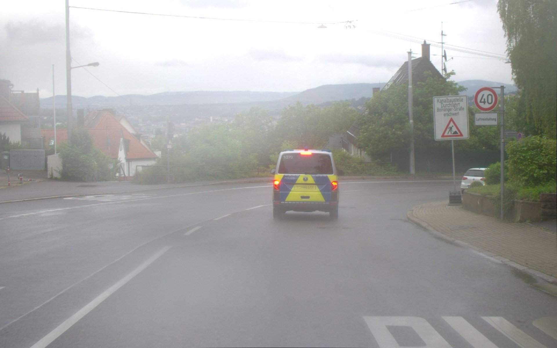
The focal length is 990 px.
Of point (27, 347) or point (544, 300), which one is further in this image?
point (544, 300)

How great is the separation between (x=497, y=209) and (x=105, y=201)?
14.2m

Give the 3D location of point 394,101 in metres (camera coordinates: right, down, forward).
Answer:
(8.40, -4.92, 71.04)

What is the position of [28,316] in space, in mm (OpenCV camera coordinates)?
(-2410, 1412, 9649)

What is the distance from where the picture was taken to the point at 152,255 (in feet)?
51.9

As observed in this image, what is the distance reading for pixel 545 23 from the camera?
49.6 m

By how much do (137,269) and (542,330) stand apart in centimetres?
641

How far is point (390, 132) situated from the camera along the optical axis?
6848 cm

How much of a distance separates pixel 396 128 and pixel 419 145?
2.06 m

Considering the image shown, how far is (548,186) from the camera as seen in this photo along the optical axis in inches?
894

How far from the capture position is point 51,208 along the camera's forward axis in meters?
30.1

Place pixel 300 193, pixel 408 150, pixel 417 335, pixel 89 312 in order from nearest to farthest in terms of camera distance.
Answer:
pixel 417 335 < pixel 89 312 < pixel 300 193 < pixel 408 150

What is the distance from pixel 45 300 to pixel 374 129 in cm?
5945

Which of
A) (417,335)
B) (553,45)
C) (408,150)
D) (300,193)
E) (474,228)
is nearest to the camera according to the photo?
(417,335)

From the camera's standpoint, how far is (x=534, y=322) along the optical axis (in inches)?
372

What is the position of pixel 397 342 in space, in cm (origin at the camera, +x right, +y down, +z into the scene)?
(101, 144, 837)

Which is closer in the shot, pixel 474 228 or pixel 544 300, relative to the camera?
pixel 544 300

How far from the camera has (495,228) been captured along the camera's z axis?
21.5 metres

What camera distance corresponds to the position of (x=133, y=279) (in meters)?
12.6

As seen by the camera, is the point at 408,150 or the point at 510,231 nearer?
the point at 510,231

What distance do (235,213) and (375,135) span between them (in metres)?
41.4

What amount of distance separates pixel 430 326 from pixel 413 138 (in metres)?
59.9

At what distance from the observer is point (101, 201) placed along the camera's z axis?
113 ft
